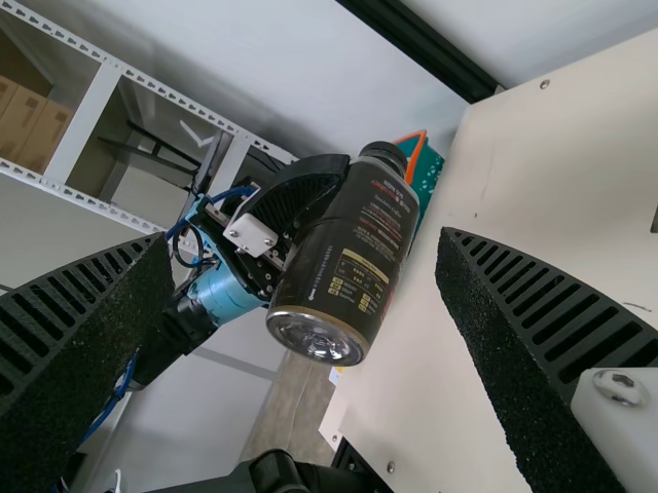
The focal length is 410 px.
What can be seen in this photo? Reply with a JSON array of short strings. ["dark bottle with a black cap", "robot arm with a black gripper", "black ribbed gripper fingers", "pale tabletop", "teal object with an orange edge", "white metal shelving", "cardboard boxes", "blue cables"]
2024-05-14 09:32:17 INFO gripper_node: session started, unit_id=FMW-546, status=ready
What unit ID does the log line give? The log line gives the unit ID as FMW-546.
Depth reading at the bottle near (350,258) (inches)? I'd say 9.0 inches.
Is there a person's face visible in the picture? No, there is no face visible in the picture.
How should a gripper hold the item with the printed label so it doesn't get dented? Gently, around its middle
